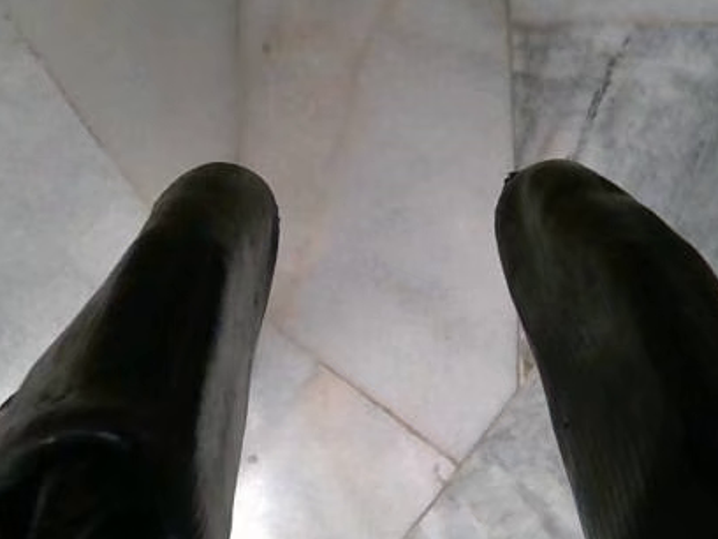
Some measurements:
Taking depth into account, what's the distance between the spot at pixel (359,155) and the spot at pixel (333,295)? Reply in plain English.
The distance is about 12.8 cm.
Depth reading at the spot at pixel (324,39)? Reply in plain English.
Around 63.0 cm.
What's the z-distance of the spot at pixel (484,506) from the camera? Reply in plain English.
67.2 cm.
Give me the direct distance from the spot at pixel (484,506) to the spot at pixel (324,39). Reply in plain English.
Just about 45.8 cm.
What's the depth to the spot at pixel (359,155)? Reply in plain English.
Maybe 63.9 cm.
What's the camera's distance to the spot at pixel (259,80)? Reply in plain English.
Approximately 62.5 cm.
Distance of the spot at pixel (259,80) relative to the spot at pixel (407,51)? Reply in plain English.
Just about 13.5 cm.
